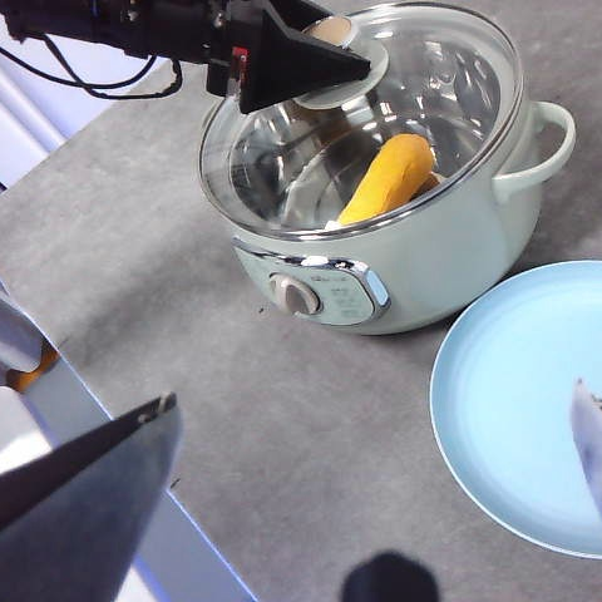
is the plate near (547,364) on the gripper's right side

Yes

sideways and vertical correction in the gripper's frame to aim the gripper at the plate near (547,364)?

Right by 4.6 in; down by 4.5 in

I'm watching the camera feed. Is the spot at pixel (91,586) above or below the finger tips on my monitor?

Below

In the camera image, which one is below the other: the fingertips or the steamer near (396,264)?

The fingertips

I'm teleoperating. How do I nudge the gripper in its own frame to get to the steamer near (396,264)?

Right by 0.4 in; down by 1.5 in; forward by 9.1 in

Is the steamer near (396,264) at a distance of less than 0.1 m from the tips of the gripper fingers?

No

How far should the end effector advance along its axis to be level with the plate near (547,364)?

9.4 in

